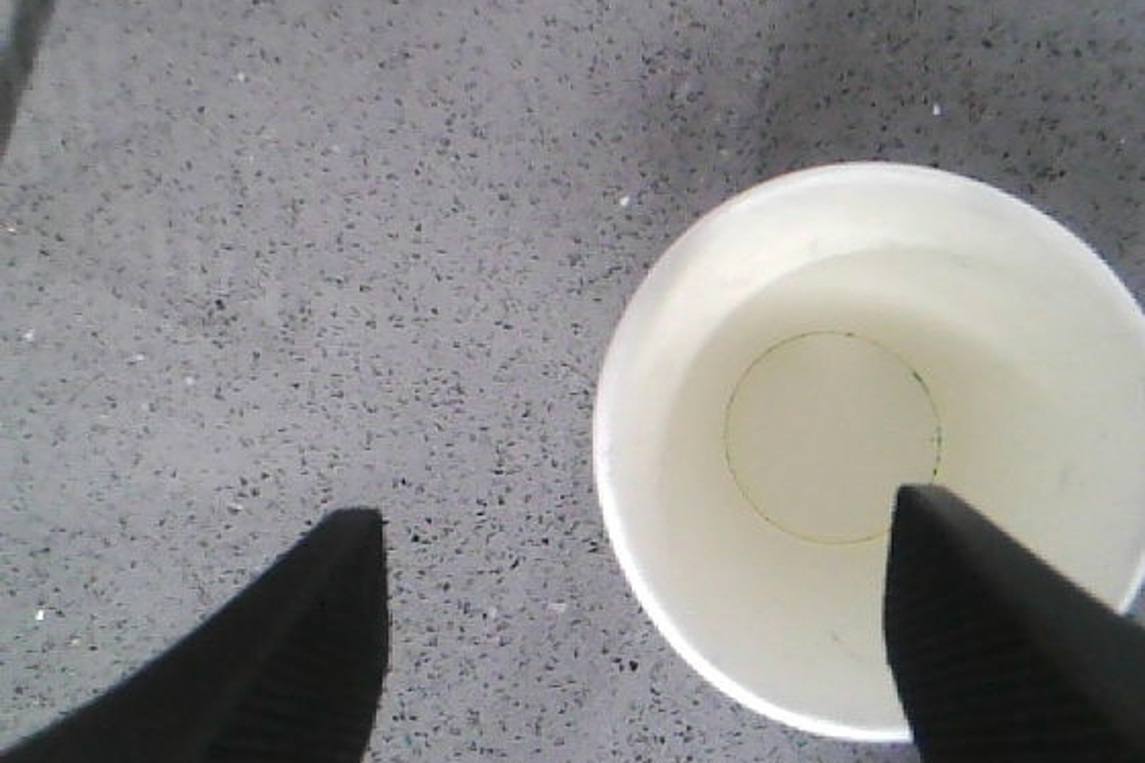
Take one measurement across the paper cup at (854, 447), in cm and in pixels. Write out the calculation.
Actual span ≈ 9.0 cm
Edges: (630, 581), (1124, 287)
Span in the image = √((1124 − 630)² + (581 − 287)²) = 575 px
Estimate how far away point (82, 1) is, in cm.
33.1
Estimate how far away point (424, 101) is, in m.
0.313
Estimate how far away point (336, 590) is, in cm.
9.7
